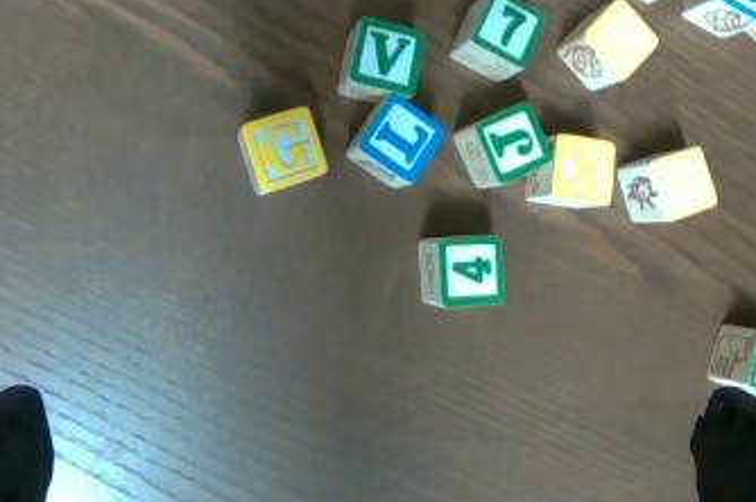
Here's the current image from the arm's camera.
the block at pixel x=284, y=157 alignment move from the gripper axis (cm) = left 3 / down 6
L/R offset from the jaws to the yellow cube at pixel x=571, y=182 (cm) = right 9
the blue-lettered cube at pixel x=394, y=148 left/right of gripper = right
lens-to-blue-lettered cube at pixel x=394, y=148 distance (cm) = 32
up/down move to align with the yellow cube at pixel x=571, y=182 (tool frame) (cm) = down 8
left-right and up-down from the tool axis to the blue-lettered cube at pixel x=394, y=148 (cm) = right 1 / down 6
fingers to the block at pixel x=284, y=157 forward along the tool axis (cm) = 21
